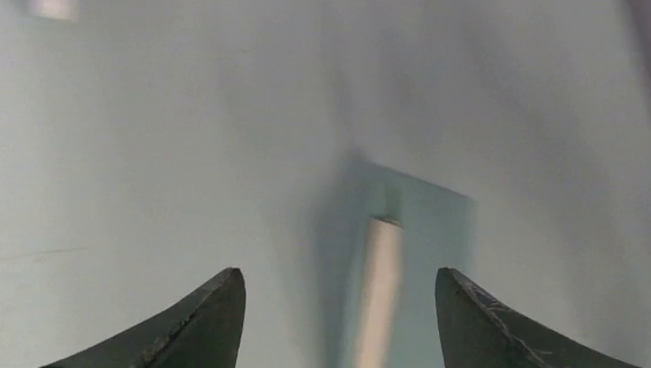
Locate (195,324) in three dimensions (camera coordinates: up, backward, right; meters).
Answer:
(-0.029, -0.101, -0.027)

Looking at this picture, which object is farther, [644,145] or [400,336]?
[644,145]

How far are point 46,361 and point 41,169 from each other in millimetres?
121

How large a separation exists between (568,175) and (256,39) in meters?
0.37

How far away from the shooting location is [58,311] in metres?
0.31

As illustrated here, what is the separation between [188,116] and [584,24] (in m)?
0.54

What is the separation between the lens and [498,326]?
0.313 feet

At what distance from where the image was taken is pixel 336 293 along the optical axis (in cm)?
39.2

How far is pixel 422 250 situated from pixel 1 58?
13.52 inches

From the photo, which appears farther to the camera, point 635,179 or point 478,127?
point 635,179

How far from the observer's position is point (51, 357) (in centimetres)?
30.1

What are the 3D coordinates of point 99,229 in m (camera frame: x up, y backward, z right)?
(-0.031, -0.332, -0.149)

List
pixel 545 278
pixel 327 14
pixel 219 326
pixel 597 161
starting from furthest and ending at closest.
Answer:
pixel 597 161 > pixel 545 278 > pixel 327 14 > pixel 219 326

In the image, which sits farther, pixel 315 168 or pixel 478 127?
pixel 478 127

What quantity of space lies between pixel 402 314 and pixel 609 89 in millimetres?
440

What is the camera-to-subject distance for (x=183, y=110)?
37.9 cm

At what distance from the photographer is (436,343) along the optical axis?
420mm

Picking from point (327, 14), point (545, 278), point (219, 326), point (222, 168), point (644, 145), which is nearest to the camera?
point (219, 326)

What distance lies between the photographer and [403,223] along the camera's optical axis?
0.44 meters

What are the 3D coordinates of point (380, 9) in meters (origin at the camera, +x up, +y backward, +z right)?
(0.169, -0.494, 0.054)

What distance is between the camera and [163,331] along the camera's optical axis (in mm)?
95

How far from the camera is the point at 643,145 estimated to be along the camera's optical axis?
637mm

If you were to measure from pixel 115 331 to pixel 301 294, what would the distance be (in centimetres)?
13.2
